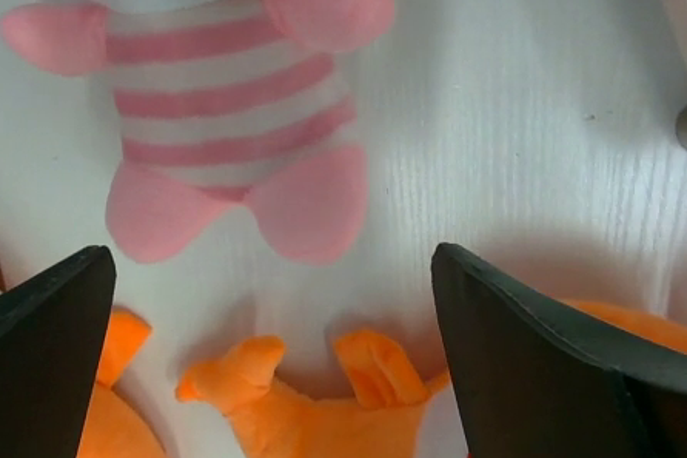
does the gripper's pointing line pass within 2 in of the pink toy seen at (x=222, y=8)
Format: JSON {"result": true}
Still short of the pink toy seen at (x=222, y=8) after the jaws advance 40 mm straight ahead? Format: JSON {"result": true}
